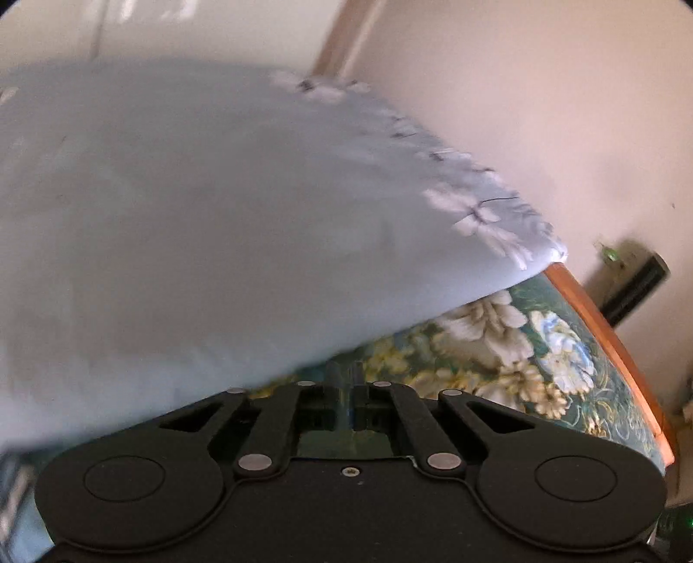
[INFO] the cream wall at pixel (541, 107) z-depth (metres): 1.322
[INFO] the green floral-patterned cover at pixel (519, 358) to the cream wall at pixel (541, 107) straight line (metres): 1.613
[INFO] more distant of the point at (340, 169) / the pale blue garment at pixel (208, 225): point at (340, 169)
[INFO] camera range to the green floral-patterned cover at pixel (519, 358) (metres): 0.414
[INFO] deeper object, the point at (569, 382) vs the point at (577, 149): point at (577, 149)
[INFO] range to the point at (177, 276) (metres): 0.242
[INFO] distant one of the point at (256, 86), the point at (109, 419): point at (256, 86)
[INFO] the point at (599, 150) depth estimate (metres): 1.197
